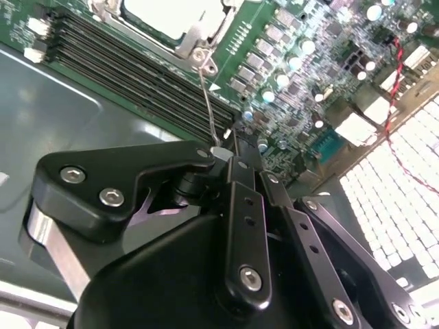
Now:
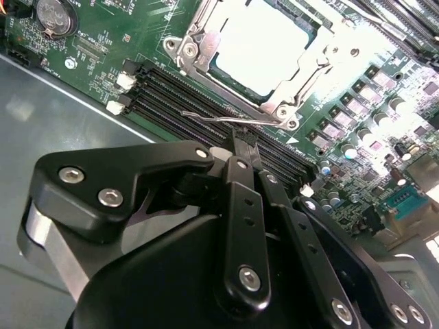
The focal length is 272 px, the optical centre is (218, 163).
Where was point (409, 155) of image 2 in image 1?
[322, 96]
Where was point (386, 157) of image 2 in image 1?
[305, 101]
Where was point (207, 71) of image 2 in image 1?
[119, 15]
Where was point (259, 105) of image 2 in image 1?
[174, 50]
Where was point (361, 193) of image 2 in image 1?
[288, 140]
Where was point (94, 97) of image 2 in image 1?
[17, 48]
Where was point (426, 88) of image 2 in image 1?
[331, 27]
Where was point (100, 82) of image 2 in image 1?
[20, 32]
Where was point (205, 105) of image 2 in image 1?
[125, 53]
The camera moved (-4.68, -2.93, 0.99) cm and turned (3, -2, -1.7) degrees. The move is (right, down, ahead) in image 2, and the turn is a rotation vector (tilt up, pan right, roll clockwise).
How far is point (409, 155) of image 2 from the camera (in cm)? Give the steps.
Same point in image 1: (322, 96)
Lens distortion: small
With the camera's turn undone = (322, 96) rotated by (-3, 2, 1.7) degrees = (334, 113)
Shift in x = 334 − 409 = -75 px
Pixels from centre = 334 − 218 = 116 px
Depth = (focal length × move right − pixels from centre × move ahead) ÷ shift = (272 × (-4.68) − 116 × 0.99) ÷ (-75) = (-1272.96 − 114.84) ÷ (-75) = -1387.8 ÷ (-75) = 18.5 cm
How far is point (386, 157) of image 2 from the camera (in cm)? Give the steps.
Same point in image 1: (305, 101)
Lens distortion: small
With the camera's turn undone = (305, 101) rotated by (-3, 2, 1.7) degrees = (316, 118)
Shift in x = 316 − 386 = -70 px
Pixels from centre = 316 − 218 = 98 px
Depth = (focal length × move right − pixels from centre × move ahead) ÷ shift = (272 × (-4.68) − 98 × 0.99) ÷ (-70) = (-1272.96 − 97.02) ÷ (-70) = -1369.98 ÷ (-70) = 19.6 cm
